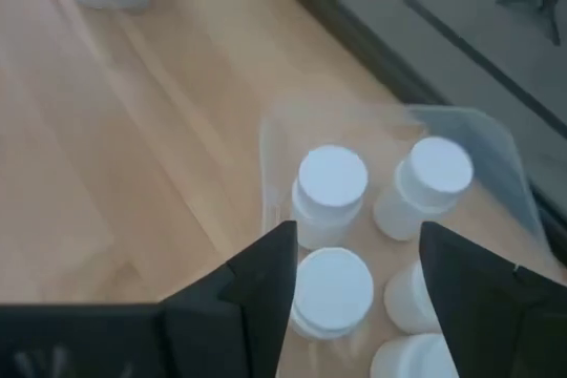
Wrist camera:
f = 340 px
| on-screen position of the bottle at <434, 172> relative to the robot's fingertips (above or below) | above |
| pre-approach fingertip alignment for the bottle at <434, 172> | right 4.6 centimetres, up 0.1 centimetres |
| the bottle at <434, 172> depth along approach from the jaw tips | 7.4 centimetres |
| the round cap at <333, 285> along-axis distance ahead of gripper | 2.9 centimetres |
